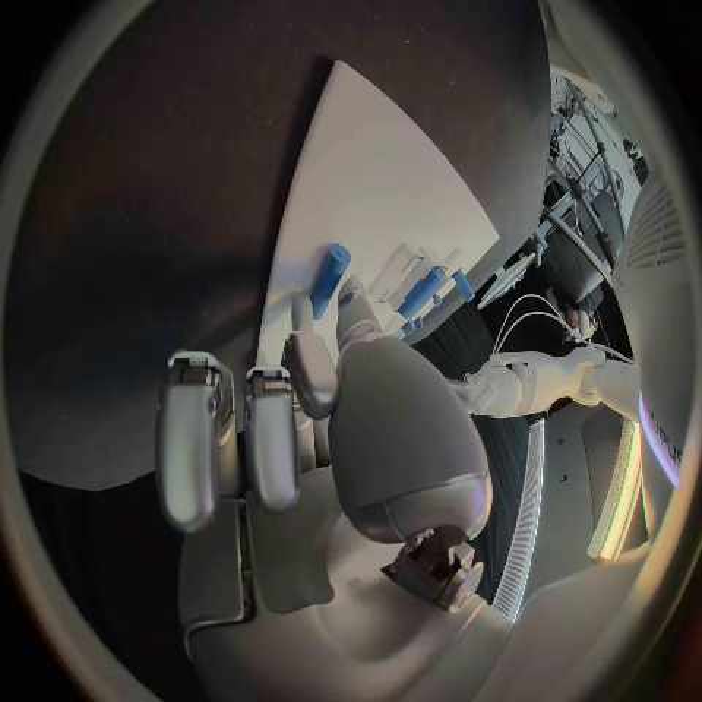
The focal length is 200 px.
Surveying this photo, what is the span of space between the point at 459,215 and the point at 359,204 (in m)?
0.130

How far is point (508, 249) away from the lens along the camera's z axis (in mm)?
402

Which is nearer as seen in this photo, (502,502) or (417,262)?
(417,262)

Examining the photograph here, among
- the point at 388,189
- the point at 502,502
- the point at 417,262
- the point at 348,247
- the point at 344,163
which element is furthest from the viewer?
the point at 502,502

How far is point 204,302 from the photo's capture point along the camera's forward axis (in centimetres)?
9.6

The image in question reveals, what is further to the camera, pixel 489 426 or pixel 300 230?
pixel 489 426

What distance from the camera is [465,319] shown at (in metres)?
1.896

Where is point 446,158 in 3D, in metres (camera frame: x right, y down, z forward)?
(0.068, -0.104, 0.098)

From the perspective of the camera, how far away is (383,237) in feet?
0.446

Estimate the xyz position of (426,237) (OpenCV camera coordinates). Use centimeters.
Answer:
(7.6, -8.5, 16.4)

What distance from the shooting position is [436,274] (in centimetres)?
17.8

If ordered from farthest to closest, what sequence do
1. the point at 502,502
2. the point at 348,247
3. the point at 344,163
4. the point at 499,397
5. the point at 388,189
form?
the point at 502,502 → the point at 499,397 → the point at 348,247 → the point at 388,189 → the point at 344,163

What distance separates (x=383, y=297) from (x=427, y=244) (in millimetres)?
63

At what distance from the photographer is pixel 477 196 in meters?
0.149

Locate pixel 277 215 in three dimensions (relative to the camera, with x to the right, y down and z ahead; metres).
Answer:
(-0.034, -0.053, 0.085)

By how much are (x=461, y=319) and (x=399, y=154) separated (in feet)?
6.979

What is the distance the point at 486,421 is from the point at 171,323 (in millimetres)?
2037

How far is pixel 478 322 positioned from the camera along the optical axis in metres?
2.057

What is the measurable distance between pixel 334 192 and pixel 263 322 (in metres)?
0.088

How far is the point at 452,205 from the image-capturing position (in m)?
0.142

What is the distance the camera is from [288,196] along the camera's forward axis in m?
0.077

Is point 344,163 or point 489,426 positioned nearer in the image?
point 344,163

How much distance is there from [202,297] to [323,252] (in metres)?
0.076
